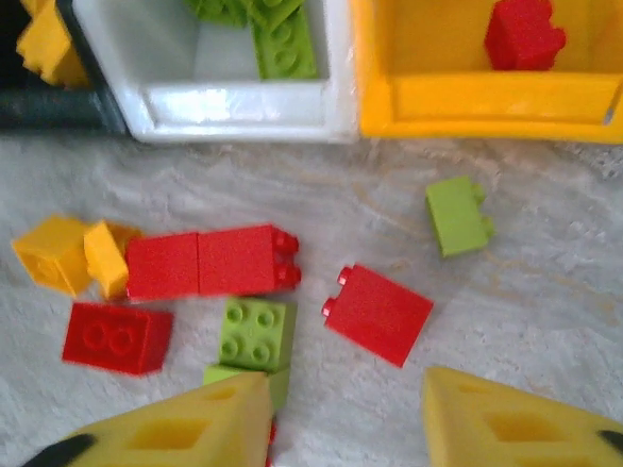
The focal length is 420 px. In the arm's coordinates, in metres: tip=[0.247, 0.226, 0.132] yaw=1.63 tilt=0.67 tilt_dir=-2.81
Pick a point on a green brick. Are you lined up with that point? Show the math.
Green brick: pixel (256, 333)
Where the gripper would land, going straight down: (389, 353)
Gap right in the image ~ -0.065 m
Gap up in the image ~ 0.009 m
Image right, in the arm's axes = (cos(yaw), sin(yaw)) = (cos(1.63), sin(1.63)) = (-0.059, 0.998)
Image up, in the arm's axes = (-sin(yaw), cos(yaw)) = (-0.998, -0.059)
Move = gap right * image right + gap up * image up = -0.065 * (-0.059, 0.998) + 0.009 * (-0.998, -0.059) = (-0.005, -0.065) m
Target = tip + move = (0.247, 0.226) + (-0.005, -0.065) = (0.242, 0.161) m
Distance to move = sqrt((-0.005)**2 + (-0.065)**2) = 0.065 m
Lined up (within 0.02 m)? 0.065 >= 0.02, so no
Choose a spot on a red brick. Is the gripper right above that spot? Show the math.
Red brick: pixel (523, 30)
Where the gripper would land, going straight down: (389, 353)
Gap right in the image ~ 0.066 m
Gap up in the image ~ 0.138 m
Image right, in the arm's axes = (cos(yaw), sin(yaw)) = (cos(1.63), sin(1.63)) = (-0.059, 0.998)
Image up, in the arm's axes = (-sin(yaw), cos(yaw)) = (-0.998, -0.059)
Move = gap right * image right + gap up * image up = 0.066 * (-0.059, 0.998) + 0.138 * (-0.998, -0.059) = (-0.142, 0.058) m
Target = tip + move = (0.247, 0.226) + (-0.142, 0.058) = (0.105, 0.284) m
Distance to move = sqrt((-0.142)**2 + 0.058**2) = 0.153 m
Lined up (within 0.02 m)? 0.153 >= 0.02, so no
